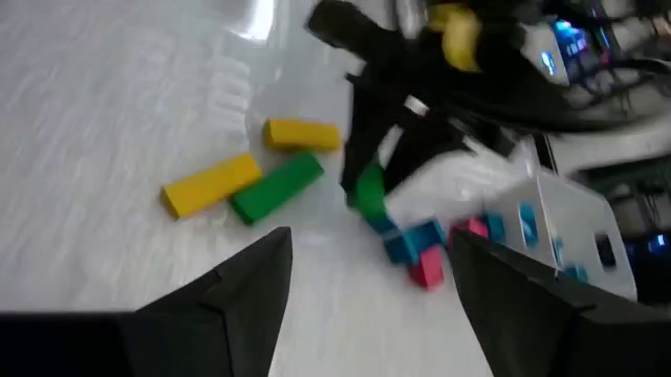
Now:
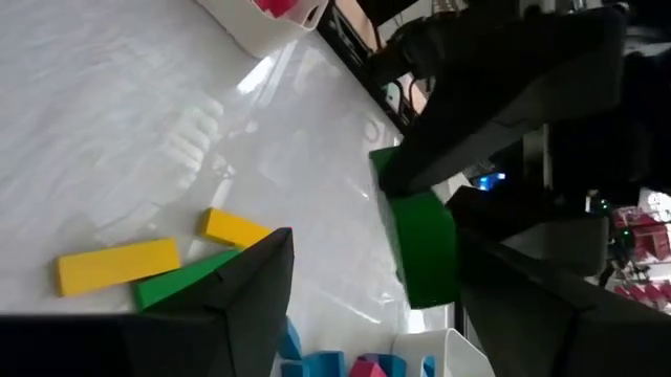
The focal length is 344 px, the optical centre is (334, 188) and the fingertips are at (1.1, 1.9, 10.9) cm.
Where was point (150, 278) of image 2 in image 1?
[242, 190]
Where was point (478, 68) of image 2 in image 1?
out of view
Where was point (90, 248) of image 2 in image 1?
[186, 174]
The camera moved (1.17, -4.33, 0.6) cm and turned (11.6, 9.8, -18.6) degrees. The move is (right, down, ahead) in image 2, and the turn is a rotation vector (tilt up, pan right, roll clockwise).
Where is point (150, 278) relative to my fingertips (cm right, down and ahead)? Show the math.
Same point in image 1: (242, 190)
Lens distortion: small
With the camera's turn undone = (242, 190) rotated by (-11.6, -9.8, 18.6) degrees = (167, 220)
Disparity in y = 220 - 278 = -58 px
Pixels from centre = 220 - 188 = 32 px
Depth = (focal length * move down - pixels from centre * move ahead) / disparity = (344 * (-4.33) - 32 * 0.6) / (-58) = (-1489.52 - 19.2) / (-58) = -1508.72 / (-58) = 26.0 cm
Right of the camera = (x - centre x) * depth / focal length = (150 - 334) * 26.0 / 344 = -13.9 cm
Down from the camera = (y - centre y) * depth / focal length = (278 - 188) * 26.0 / 344 = 6.8 cm
From the fingertips = (right, down, depth) - fingertips = (-13.9, 6.8, 26.0) - (1.1, 1.9, 10.9) = (-15.0, 4.9, 15.1) cm
Between the fingers? no
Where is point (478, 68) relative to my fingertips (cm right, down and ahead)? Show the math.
Same point in image 1: out of view, so can't triangulate
Estimated depth ~ 12.5 cm
Right of the camera = (x - centre x) * depth / focal length = (478 - 334) * 12.5 / 344 = 5.2 cm
Down from the camera = (y - centre y) * depth / focal length = (68 - 188) * 12.5 / 344 = -4.4 cm
From the fingertips = (right, down, depth) - fingertips = (5.2, -4.4, 12.5) - (1.1, 1.9, 10.9) = (4.1, -6.3, 1.6) cm
Between the fingers? no
